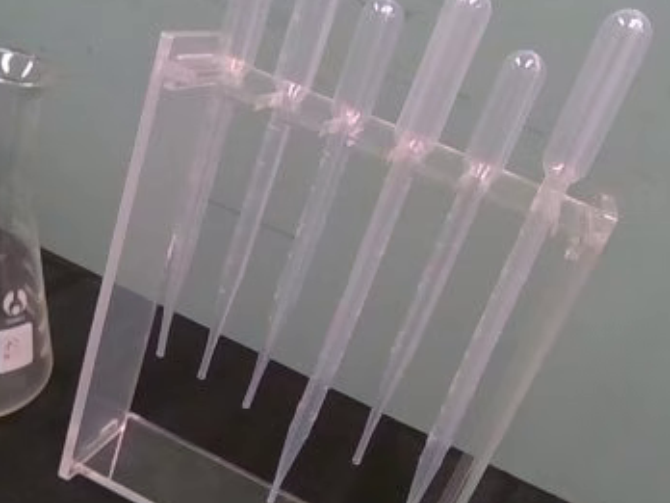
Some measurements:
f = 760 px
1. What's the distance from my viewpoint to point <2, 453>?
Point <2, 453> is at a depth of 31.4 cm.
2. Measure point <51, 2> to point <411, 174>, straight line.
The distance from point <51, 2> to point <411, 174> is 60.9 cm.
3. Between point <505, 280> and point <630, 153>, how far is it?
Taking depth into account, point <630, 153> and point <505, 280> are 38.9 cm apart.
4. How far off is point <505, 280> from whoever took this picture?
Looking through the camera, point <505, 280> is about 26.8 cm away.
